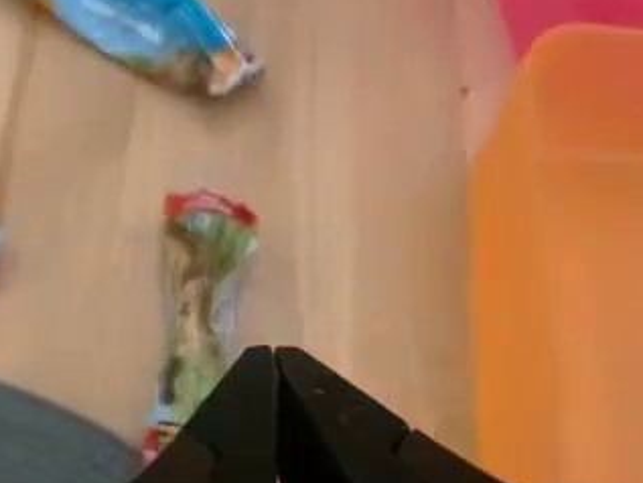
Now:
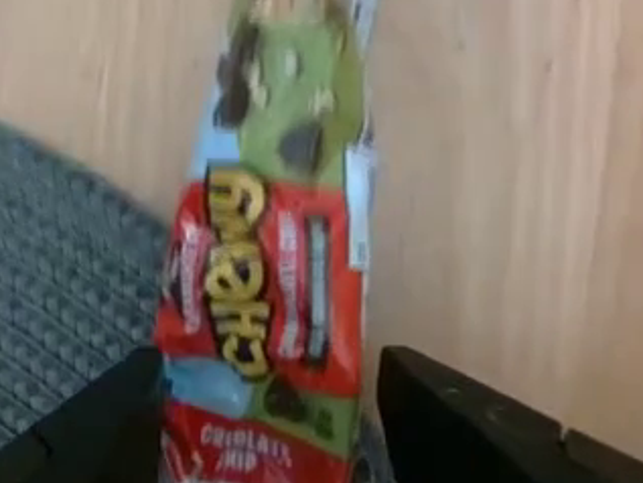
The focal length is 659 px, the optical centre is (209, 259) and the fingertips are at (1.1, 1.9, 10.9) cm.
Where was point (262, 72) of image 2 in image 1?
[184, 381]
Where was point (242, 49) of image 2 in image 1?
[171, 371]
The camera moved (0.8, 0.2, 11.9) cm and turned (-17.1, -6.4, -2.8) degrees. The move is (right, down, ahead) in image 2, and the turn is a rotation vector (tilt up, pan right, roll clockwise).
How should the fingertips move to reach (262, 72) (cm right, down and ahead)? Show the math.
Same point in image 1: (184, 381)
Lens distortion: small
Corrected for the turn = (184, 381) rotated by (17.1, 6.4, 2.8) degrees = (257, 183)
Parallax in y = 183 − 72 = 111 px
Pixels from centre = 183 − 259 = -76 px
Depth = (focal length × move down − pixels from centre × move ahead) / parallax = (659 × 0.2 − (-76) × 11.9) / 111 = (131.8 − (-904.4)) / 111 = 1036.2 / 111 = 9.3 cm
Right of the camera = (x − centre x) × depth / focal length = (262 − 209) × 9.3 / 659 = 0.7 cm
Down from the camera = (y − centre y) × depth / focal length = (72 − 259) × 9.3 / 659 = -2.6 cm
From the fingertips = (right, down, depth) − fingertips = (0.7, -2.6, 9.3) − (1.1, 1.9, 10.9) = (-0.4, -4.5, -1.6) cm
Would the fingertips close on that exact spot? no
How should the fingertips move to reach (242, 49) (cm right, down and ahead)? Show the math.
Same point in image 1: (171, 371)
Lens distortion: small
Corrected for the turn = (171, 371) rotated by (17.1, 6.4, 2.8) degrees = (245, 172)
Parallax in y = 172 − 49 = 123 px
Pixels from centre = 172 − 259 = -87 px
Depth = (focal length × move down − pixels from centre × move ahead) / parallax = (659 × 0.2 − (-87) × 11.9) / 123 = (131.8 − (-1035.3)) / 123 = 1167.1 / 123 = 9.5 cm
Right of the camera = (x − centre x) × depth / focal length = (242 − 209) × 9.5 / 659 = 0.5 cm
Down from the camera = (y − centre y) × depth / focal length = (49 − 259) × 9.5 / 659 = -3.0 cm
From the fingertips = (right, down, depth) − fingertips = (0.5, -3.0, 9.5) − (1.1, 1.9, 10.9) = (-0.6, -4.9, -1.4) cm
Would the fingertips close on that exact spot? no
